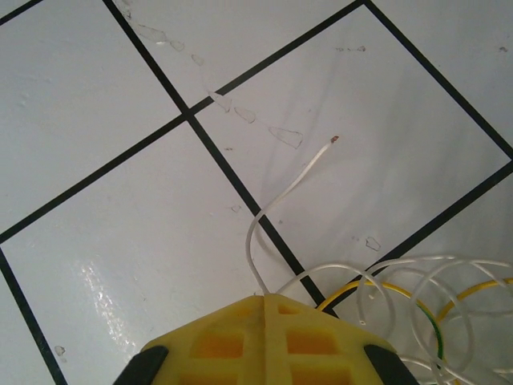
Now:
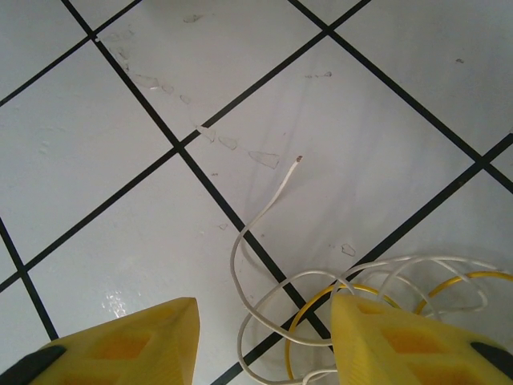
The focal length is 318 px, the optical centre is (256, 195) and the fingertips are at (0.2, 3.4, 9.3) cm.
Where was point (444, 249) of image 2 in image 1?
[473, 250]
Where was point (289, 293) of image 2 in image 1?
[307, 286]
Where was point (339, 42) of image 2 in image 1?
[375, 13]
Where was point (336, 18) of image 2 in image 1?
out of view
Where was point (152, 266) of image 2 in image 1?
[152, 248]
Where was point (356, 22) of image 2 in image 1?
out of view
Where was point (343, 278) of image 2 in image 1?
[369, 275]
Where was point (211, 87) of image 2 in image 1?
[228, 49]
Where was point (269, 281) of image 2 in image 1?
[285, 272]
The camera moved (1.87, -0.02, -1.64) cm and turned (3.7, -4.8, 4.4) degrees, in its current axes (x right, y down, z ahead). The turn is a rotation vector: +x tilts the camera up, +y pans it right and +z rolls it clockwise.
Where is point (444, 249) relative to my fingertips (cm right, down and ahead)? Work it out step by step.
In image 1: (473, 250)
Lens distortion: small
Corrected for the turn = (473, 250) rotated by (-3.7, 4.8, -4.4) degrees = (522, 256)
Shift in x = 522 - 444 = 78 px
Pixels from centre = 522 - 256 = 266 px
Depth = (focal length × move right - pixels from centre × move ahead) / shift = (318 × 1.87 - 266 × (-1.64)) / 78 = (594.66 - (-436.24)) / 78 = 1030.9 / 78 = 13.2 cm
Right of the camera = (x - centre x) × depth / focal length = (444 - 256) × 13.2 / 318 = 7.8 cm
Down from the camera = (y - centre y) × depth / focal length = (249 - 195) × 13.2 / 318 = 2.2 cm
Offset = (right, down, depth) - fingertips = (7.8, 2.2, 13.2) - (0.2, 3.4, 9.3) = (7.6, -1.2, 3.9) cm
Between the fingers? no
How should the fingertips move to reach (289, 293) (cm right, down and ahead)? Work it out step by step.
In image 1: (307, 286)
Lens distortion: small
Corrected for the turn = (307, 286) rotated by (-3.7, 4.8, -4.4) degrees = (344, 305)
Shift in x = 344 - 289 = 55 px
Pixels from centre = 344 - 256 = 88 px
Depth = (focal length × move right - pixels from centre × move ahead) / shift = (318 × 1.87 - 88 × (-1.64)) / 55 = (594.66 - (-144.32)) / 55 = 738.98 / 55 = 13.4 cm
Right of the camera = (x - centre x) × depth / focal length = (289 - 256) × 13.4 / 318 = 1.4 cm
Down from the camera = (y - centre y) × depth / focal length = (293 - 195) × 13.4 / 318 = 4.1 cm
Offset = (right, down, depth) - fingertips = (1.4, 4.1, 13.4) - (0.2, 3.4, 9.3) = (1.2, 0.7, 4.1) cm
Between the fingers? no
